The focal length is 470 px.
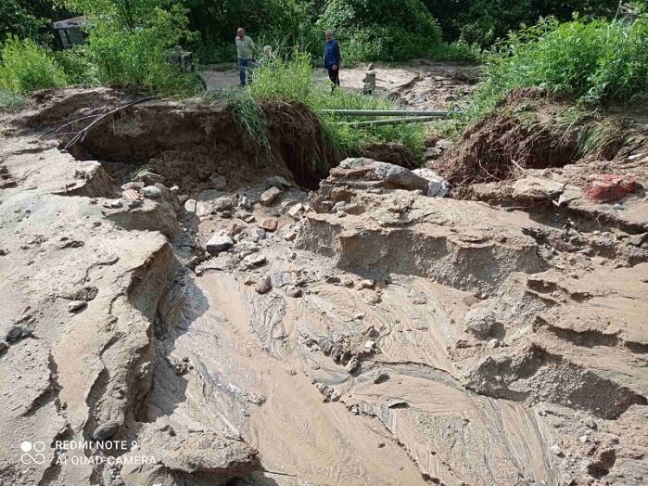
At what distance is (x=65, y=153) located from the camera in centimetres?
526

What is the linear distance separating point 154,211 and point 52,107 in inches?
100.0

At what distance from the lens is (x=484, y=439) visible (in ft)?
9.08

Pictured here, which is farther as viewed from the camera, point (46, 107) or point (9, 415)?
point (46, 107)

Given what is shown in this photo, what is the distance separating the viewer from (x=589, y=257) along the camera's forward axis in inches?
137

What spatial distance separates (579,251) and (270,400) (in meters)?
2.52

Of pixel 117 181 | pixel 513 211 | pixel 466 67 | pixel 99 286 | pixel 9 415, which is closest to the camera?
pixel 9 415

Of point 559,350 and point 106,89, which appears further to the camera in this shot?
point 106,89

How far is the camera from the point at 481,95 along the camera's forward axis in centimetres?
642

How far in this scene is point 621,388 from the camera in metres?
2.64

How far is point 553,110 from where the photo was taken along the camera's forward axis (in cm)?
507

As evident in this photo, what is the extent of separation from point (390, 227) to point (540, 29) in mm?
3777

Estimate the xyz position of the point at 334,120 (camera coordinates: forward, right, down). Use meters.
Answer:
(6.54, 0.14, -1.70)

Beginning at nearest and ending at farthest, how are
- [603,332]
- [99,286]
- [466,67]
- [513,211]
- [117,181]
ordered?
[603,332] < [99,286] < [513,211] < [117,181] < [466,67]

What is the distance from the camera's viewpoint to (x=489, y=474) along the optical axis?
2607 mm

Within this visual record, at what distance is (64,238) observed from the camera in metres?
3.86

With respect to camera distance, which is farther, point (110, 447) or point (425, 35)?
point (425, 35)

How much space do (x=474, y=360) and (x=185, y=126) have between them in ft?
14.5

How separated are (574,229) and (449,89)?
275 inches

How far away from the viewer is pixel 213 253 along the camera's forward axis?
4.71 metres

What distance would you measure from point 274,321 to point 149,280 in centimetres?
103

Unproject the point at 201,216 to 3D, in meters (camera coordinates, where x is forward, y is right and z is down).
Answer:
(5.38, -1.39, -0.30)

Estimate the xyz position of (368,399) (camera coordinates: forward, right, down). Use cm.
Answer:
(309, 29, 102)
